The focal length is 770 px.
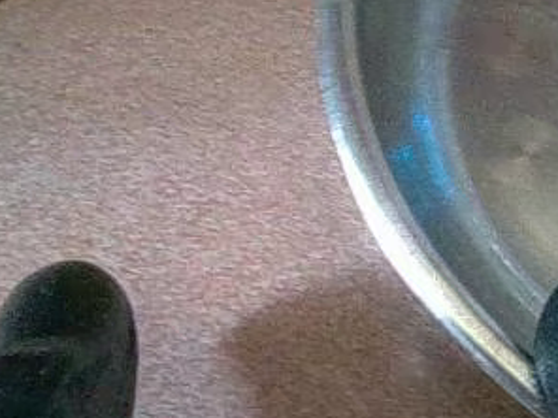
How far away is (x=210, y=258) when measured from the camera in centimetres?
13.5

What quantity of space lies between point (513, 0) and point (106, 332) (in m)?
0.10

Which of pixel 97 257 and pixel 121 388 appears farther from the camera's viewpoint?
pixel 97 257

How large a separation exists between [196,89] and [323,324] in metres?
0.06

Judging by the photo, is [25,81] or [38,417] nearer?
[38,417]

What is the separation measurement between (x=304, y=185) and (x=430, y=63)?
32mm

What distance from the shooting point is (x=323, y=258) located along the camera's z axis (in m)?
0.14

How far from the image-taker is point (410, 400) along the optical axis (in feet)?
0.40

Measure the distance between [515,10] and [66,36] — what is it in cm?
9.2

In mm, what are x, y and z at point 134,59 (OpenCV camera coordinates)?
(-30, -31, 164)

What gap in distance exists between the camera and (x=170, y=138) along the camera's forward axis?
0.497ft

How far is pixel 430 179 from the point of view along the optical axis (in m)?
0.13

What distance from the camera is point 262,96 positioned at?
15.9 centimetres

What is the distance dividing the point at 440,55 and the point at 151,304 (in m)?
0.07

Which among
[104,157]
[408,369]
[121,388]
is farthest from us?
[104,157]

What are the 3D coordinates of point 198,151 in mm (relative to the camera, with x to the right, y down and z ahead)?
(-15, -11, 150)

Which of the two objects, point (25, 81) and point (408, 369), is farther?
point (25, 81)

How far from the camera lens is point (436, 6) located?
140 millimetres

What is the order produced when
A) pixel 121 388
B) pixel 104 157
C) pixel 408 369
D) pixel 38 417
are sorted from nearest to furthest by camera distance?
pixel 38 417 < pixel 121 388 < pixel 408 369 < pixel 104 157

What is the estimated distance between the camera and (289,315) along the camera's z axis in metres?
0.13

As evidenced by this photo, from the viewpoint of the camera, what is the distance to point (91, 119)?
0.501 ft

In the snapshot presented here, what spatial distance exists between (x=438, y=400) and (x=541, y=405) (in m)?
0.03

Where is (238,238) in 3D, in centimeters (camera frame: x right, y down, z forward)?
(-0.7, 0.6, 13.8)
